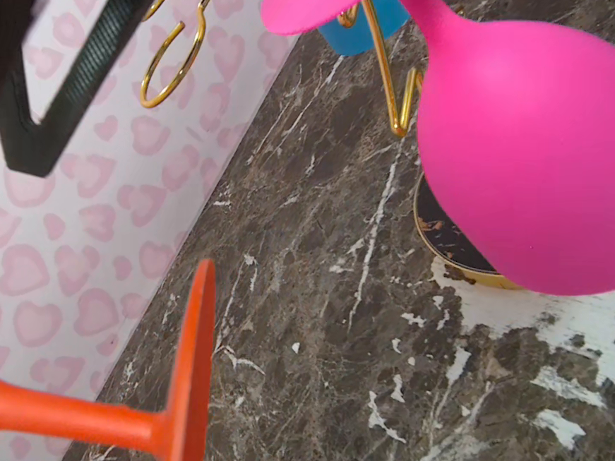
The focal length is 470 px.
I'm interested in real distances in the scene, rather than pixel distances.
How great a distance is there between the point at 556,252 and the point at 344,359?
27.1cm

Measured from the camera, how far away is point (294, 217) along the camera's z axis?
0.59m

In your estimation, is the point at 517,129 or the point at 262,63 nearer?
the point at 517,129

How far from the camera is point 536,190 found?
0.20 meters

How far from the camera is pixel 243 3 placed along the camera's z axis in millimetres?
748

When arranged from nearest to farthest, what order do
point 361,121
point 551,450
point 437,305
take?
point 551,450 → point 437,305 → point 361,121

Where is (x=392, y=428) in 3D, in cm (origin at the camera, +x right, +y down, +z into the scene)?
(5.8, 14.3, 40.7)

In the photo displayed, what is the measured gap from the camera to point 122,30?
4.83 inches

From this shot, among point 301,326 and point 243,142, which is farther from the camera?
point 243,142

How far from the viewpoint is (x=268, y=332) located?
52.7 cm

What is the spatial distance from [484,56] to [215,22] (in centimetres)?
62.4

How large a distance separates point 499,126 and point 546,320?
9.33 inches

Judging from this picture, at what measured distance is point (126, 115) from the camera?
0.65 meters

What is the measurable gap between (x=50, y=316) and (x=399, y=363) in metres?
0.48

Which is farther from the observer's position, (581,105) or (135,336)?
(135,336)

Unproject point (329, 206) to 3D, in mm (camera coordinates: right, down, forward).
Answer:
(17, -25, 563)

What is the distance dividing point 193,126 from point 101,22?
2.053ft

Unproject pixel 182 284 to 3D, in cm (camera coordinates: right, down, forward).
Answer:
(-18.0, 7.3, 66.0)

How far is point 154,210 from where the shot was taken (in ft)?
2.32

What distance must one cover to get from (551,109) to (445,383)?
263mm

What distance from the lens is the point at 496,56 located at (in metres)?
0.18

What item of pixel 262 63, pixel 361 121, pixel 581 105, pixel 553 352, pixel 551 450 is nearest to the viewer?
pixel 581 105

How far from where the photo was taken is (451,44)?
18.4 cm
